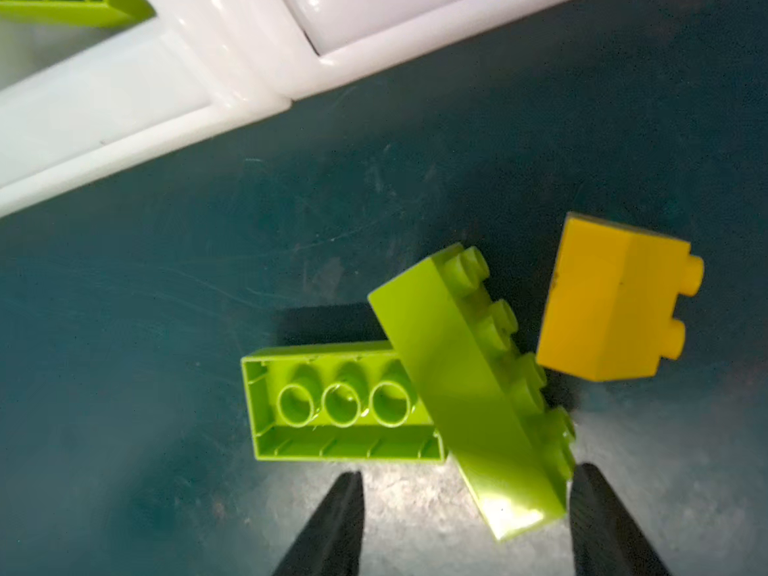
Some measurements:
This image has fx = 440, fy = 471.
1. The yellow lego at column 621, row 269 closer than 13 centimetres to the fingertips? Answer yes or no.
Yes
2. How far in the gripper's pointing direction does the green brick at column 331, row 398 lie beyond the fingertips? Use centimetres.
3.9
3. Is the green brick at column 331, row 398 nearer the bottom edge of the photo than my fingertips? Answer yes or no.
No
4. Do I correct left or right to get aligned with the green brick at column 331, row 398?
left
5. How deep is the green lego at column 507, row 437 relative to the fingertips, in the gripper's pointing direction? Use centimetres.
1.2
